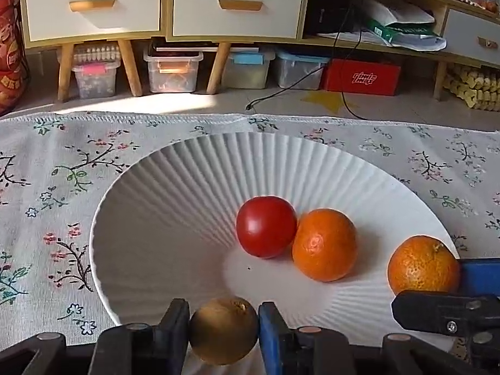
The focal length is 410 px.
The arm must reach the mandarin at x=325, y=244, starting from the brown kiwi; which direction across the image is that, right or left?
right
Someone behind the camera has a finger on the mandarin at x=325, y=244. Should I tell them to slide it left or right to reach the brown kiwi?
left
